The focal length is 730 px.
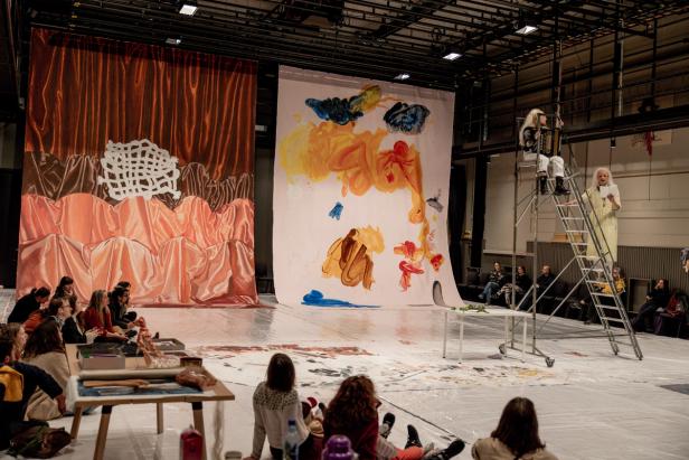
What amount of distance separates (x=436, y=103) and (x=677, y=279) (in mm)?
5661

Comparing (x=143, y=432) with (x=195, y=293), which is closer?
(x=143, y=432)

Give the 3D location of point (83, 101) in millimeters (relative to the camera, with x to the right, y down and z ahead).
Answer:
(-4296, -2116, 11977)

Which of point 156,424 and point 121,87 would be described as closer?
point 156,424

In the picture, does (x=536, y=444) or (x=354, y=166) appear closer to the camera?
(x=536, y=444)

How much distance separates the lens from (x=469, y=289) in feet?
53.1

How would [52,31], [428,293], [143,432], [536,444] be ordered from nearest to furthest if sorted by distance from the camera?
[536,444] → [143,432] → [52,31] → [428,293]

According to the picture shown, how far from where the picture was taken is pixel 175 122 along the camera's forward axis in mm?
12586

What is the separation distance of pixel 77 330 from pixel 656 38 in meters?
9.88

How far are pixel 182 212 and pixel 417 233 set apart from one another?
180 inches

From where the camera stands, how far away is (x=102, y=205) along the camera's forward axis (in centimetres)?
1200

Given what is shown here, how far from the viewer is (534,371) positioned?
7.45 m

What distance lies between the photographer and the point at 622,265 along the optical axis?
12859 mm

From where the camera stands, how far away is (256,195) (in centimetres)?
1628

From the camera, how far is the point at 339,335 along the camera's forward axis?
9477 millimetres

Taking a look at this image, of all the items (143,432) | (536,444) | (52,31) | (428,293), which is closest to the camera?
(536,444)

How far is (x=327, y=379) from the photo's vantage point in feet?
21.3

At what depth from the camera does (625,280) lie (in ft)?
41.7

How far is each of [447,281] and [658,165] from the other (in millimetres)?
4387

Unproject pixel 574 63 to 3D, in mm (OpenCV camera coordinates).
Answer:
(4476, -3245, 14180)

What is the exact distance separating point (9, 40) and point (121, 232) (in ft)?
13.9

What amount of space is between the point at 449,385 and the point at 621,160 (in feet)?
27.4

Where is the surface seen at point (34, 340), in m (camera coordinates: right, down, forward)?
(-1.90, 0.68, 4.46)
